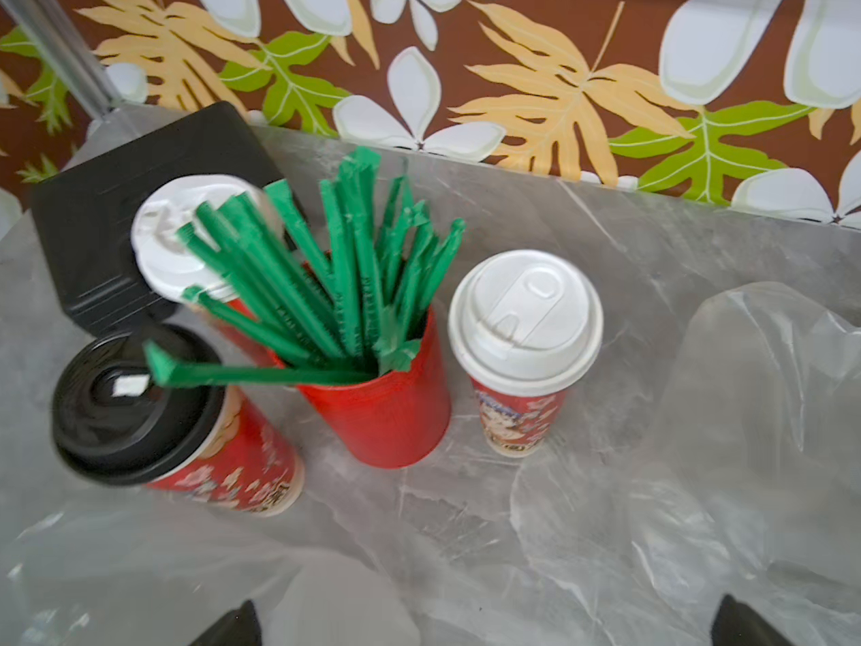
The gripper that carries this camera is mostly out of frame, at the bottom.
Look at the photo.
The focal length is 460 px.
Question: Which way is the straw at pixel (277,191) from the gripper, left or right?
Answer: left

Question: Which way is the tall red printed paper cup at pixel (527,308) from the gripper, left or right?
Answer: right

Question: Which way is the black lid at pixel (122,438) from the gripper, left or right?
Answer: left

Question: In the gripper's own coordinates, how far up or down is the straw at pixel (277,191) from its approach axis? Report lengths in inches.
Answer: up by 2.2 inches

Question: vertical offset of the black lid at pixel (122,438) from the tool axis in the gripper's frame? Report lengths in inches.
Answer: down by 1.7 inches

